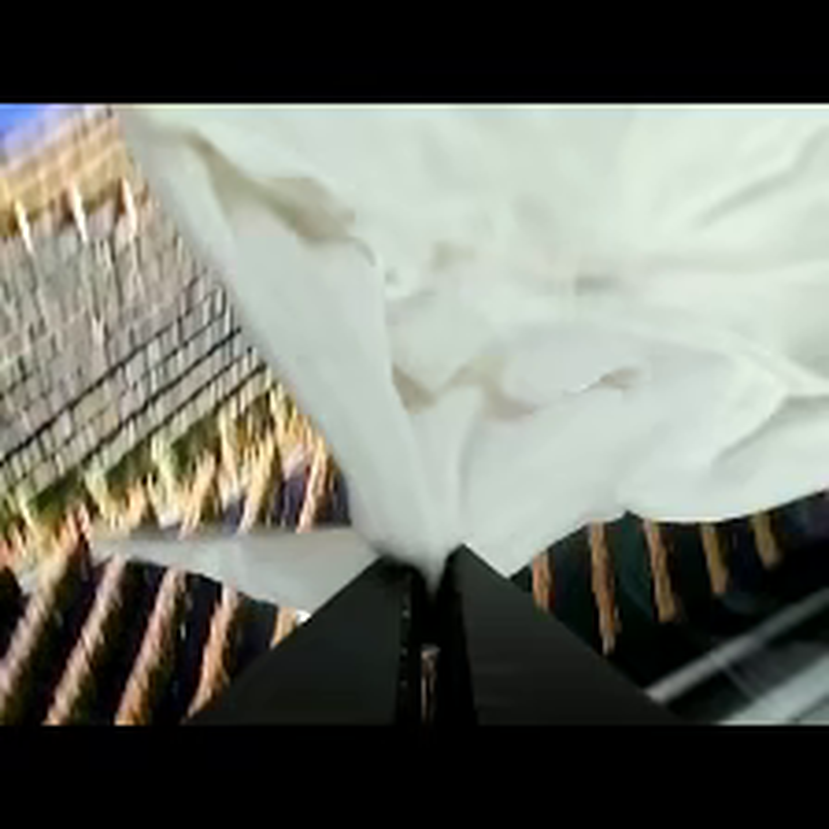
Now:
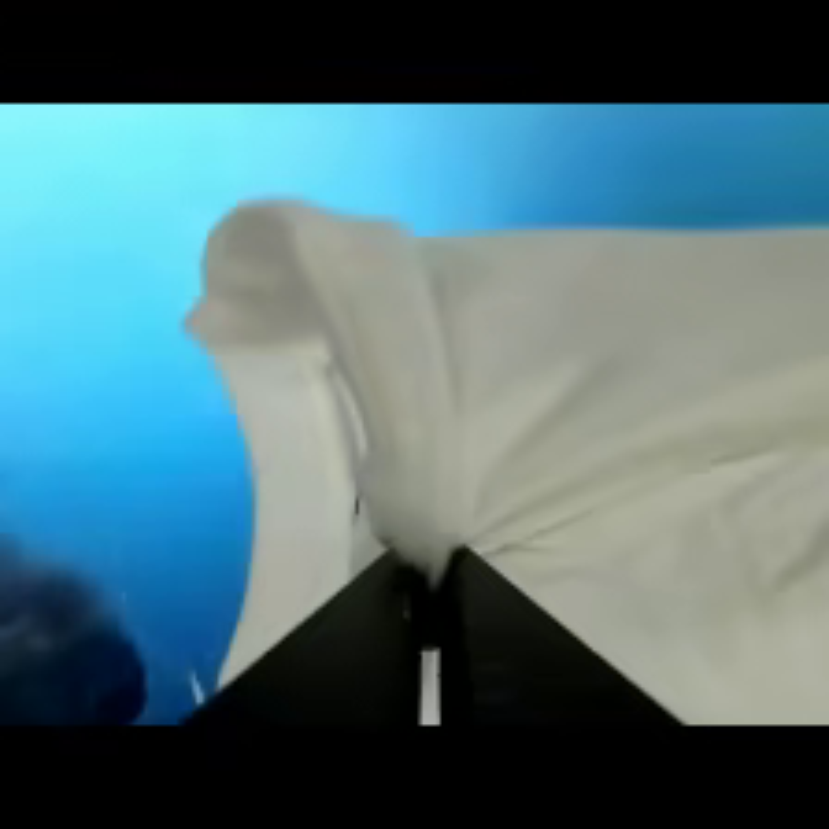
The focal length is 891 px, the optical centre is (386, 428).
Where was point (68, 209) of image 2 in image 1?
out of view
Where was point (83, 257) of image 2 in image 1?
out of view
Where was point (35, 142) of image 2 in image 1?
out of view
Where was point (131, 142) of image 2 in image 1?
out of view
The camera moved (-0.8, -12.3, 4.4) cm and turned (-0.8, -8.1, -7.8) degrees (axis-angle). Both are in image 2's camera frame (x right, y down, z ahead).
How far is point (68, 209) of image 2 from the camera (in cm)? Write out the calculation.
Same point in image 1: out of view, so can't triangulate
Depth by eye ≈ 24.1 cm
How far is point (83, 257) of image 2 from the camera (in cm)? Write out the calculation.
Same point in image 1: out of view, so can't triangulate
Depth by eye ≈ 24.5 cm
